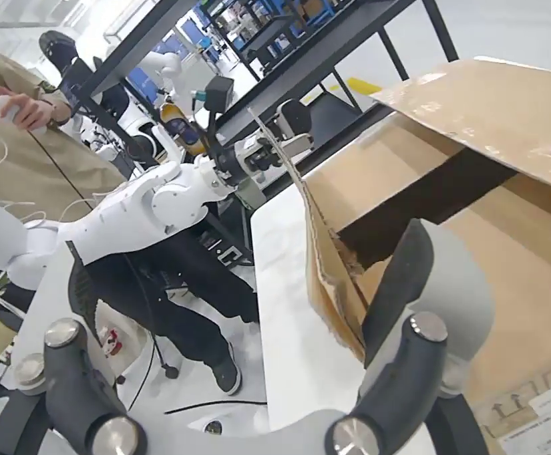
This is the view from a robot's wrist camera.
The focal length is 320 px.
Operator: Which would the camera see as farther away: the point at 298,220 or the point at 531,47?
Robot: The point at 531,47 is further away.
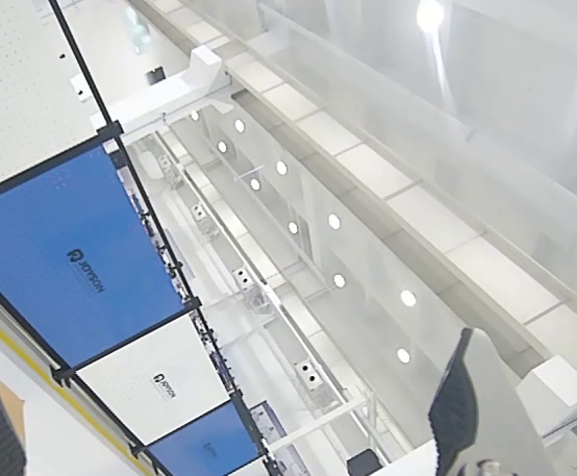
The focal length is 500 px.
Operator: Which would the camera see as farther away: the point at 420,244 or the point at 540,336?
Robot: The point at 420,244 is further away.
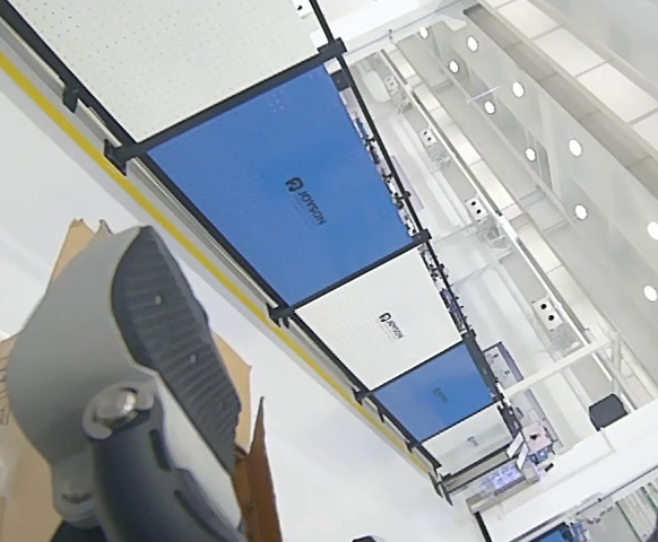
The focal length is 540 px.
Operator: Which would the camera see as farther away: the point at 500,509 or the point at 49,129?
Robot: The point at 500,509 is further away.
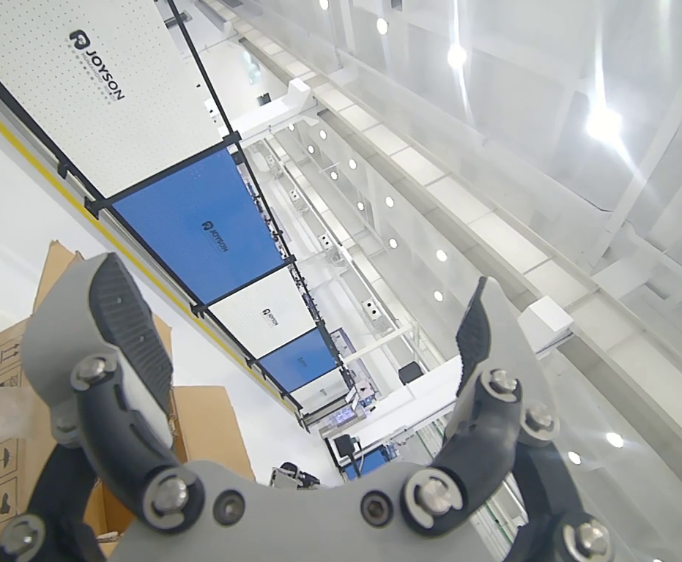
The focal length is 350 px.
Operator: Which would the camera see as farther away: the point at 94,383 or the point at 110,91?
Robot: The point at 110,91 is further away.
